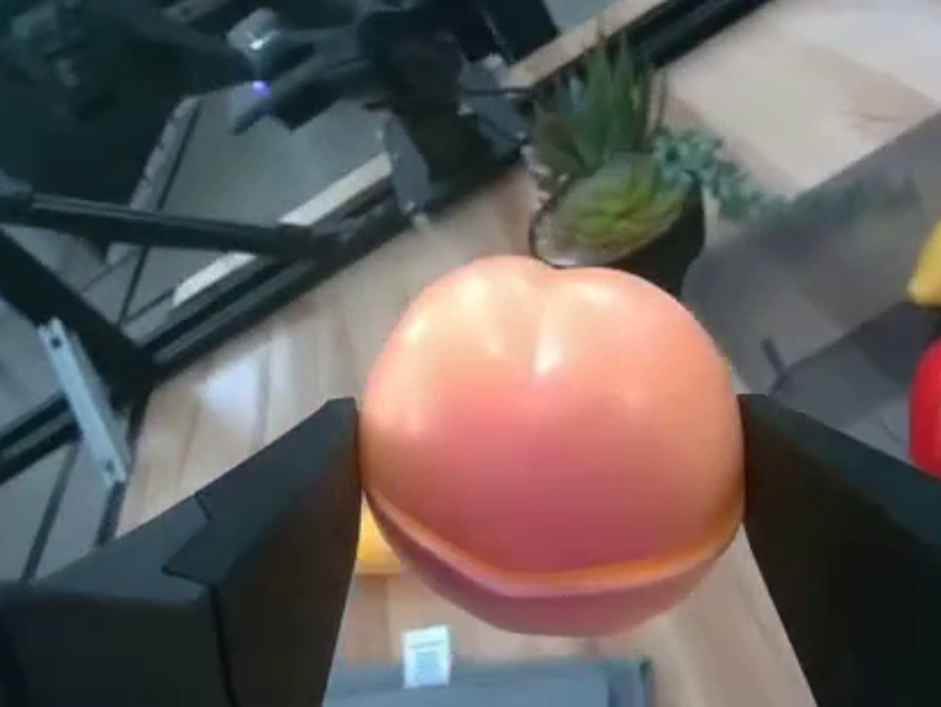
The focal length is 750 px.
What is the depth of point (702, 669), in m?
0.285
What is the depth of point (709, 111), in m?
0.538
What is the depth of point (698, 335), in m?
0.097
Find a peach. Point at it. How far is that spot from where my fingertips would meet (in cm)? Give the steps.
Where the fingertips would meet: at (550, 424), depth ≈ 10.9 cm
Peach: at (548, 443), depth ≈ 8.5 cm
Ahead = object depth − fingertip depth = 8.5 − 10.9 = -2.4 cm
Right of the fingertips ≈ -0.3 cm
Down from the fingertips ≈ -0.2 cm
Total distance = √(ahead² + right² + down²) = √((-2.4)² + (-0.3)² + (-0.2)²) = 2.4 cm
